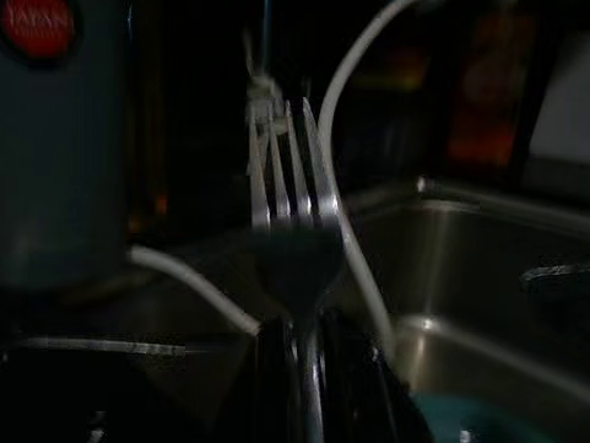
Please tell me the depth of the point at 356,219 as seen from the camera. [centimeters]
~54.1 cm.
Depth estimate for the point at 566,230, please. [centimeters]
~56.8 cm.
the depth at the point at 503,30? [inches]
~25.4 in.
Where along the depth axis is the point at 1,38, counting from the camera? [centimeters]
~24.8 cm.
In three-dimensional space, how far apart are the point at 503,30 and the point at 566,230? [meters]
~0.269 m.
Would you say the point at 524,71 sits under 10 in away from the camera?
No.
